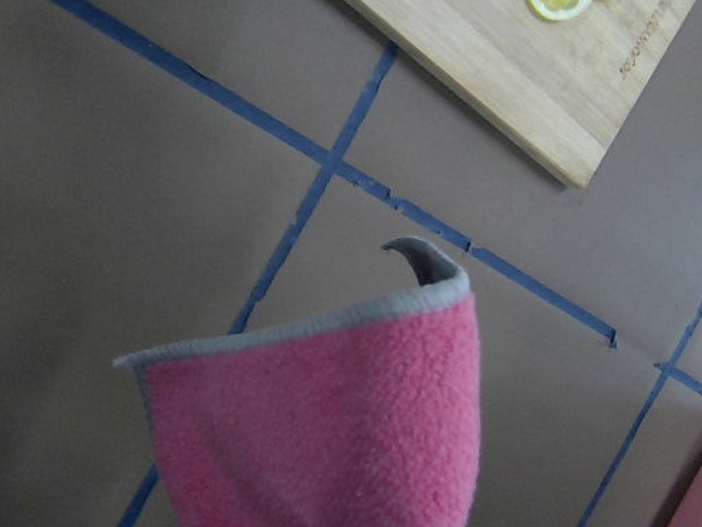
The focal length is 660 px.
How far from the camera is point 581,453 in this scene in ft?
1.92

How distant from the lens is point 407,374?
0.502 ft

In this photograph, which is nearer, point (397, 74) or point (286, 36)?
point (286, 36)

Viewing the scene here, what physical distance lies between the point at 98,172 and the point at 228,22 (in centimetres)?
11.2

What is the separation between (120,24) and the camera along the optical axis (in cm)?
35.6

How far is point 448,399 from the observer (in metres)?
0.15

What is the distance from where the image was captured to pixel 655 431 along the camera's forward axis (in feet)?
2.03

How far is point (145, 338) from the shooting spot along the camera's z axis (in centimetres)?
40.3

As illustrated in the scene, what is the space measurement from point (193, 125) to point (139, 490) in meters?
0.23

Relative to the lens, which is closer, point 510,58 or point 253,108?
point 253,108

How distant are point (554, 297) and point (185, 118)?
0.32 meters

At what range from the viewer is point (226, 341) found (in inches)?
7.48

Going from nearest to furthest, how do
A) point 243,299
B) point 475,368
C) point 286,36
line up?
1. point 475,368
2. point 286,36
3. point 243,299

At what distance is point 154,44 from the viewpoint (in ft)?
1.20

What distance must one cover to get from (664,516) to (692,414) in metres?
0.11

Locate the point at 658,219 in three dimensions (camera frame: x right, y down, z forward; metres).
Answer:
(0.261, -0.037, 0.555)

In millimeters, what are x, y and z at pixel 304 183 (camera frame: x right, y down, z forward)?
(-29, -50, 420)

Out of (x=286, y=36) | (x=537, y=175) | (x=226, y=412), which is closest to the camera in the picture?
(x=226, y=412)

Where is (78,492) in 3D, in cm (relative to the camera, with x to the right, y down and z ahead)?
(-16.6, 14.0, 40.8)

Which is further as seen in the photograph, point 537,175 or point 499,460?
point 499,460

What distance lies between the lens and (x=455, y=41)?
1.386 ft

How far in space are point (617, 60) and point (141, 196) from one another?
348 millimetres
